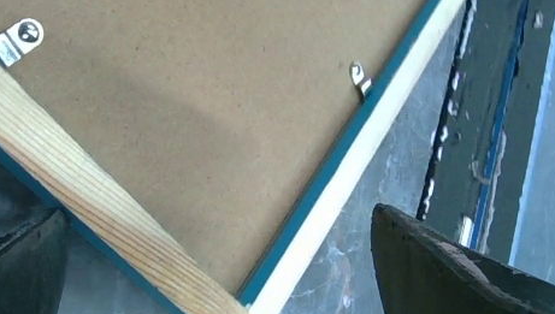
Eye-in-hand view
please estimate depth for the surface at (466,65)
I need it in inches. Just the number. 12.9
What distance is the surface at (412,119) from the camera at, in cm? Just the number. 28.9
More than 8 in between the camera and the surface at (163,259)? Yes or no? No
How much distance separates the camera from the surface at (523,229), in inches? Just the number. 15.4
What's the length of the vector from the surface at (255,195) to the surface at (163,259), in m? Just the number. 0.053
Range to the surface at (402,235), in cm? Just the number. 12.5
